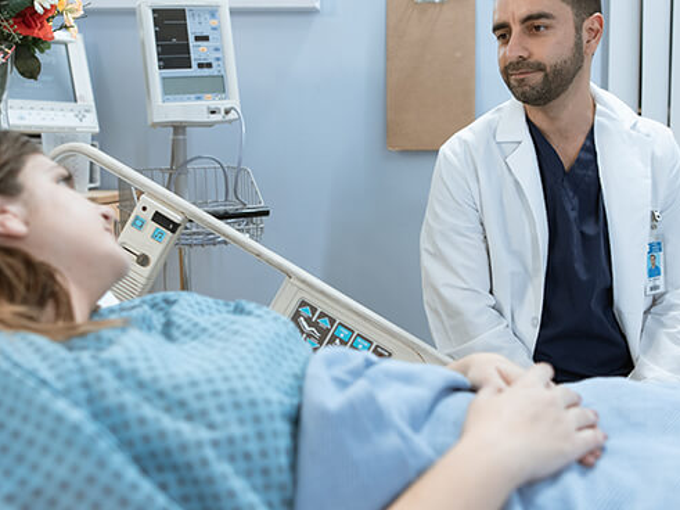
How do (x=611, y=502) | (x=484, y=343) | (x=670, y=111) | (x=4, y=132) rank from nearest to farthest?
(x=611, y=502)
(x=4, y=132)
(x=484, y=343)
(x=670, y=111)

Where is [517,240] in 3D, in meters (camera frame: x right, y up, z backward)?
(0.42, 0.03, -2.14)

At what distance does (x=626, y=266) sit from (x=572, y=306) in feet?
0.50

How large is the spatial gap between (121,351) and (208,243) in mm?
1744

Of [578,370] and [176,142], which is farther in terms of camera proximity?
[176,142]

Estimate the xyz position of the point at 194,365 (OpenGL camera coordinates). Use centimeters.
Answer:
(-14, -11, -86)

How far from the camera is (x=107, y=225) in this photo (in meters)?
1.07

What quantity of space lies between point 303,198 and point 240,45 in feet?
1.78

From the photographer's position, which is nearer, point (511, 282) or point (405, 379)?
point (405, 379)

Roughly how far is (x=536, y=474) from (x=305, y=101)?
2231 millimetres

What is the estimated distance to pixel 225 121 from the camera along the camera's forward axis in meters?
2.70

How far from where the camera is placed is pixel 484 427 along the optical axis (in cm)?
90

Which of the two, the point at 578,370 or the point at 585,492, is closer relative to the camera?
the point at 585,492

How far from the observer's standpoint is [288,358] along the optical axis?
0.99 meters

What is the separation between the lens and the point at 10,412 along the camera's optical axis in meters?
0.74

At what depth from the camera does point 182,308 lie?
1.12 meters

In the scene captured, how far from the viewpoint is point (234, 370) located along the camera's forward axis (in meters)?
0.87

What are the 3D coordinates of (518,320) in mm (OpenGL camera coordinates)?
(419, -154, -2132)

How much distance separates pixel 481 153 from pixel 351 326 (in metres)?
0.68

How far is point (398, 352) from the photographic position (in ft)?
5.63

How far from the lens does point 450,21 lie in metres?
2.90

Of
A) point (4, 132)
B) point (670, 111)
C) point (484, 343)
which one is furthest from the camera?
point (670, 111)

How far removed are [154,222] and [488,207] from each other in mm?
813
